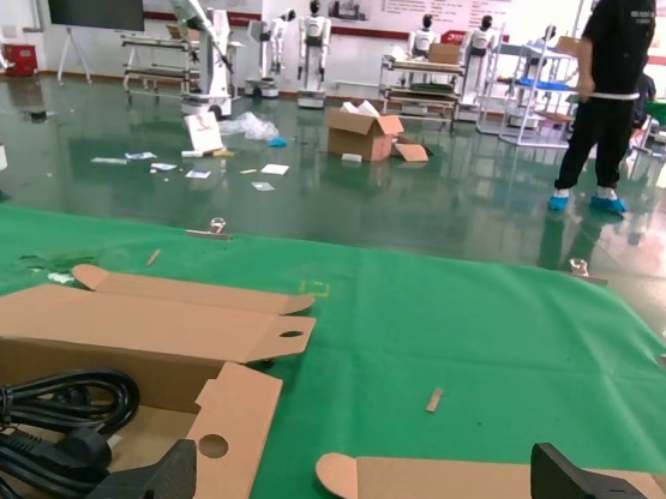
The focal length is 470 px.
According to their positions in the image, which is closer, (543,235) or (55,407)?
(55,407)

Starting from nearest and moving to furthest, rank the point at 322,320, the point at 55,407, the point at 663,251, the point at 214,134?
the point at 55,407
the point at 322,320
the point at 663,251
the point at 214,134

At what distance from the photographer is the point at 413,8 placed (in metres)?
5.581

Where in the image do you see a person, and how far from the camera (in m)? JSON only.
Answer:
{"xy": [616, 83], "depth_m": 2.738}

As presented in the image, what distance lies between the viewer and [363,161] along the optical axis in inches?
166.94

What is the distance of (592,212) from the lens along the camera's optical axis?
348.8cm

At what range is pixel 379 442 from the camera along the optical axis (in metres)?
0.392

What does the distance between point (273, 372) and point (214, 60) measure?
5.194 meters

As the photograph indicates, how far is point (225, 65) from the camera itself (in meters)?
5.147

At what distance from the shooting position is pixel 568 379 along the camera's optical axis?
19.14 inches

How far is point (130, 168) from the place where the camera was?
3586 millimetres

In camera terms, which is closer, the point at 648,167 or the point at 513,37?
the point at 648,167

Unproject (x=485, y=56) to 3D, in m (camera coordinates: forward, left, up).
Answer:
(5.310, -1.730, 2.187)

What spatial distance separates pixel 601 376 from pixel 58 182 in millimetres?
3522

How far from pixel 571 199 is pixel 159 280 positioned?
379.7 centimetres

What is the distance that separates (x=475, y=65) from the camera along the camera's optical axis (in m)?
5.402

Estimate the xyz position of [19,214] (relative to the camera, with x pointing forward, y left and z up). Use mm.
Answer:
(770, 515, 58)

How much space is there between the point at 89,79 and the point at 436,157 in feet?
14.921
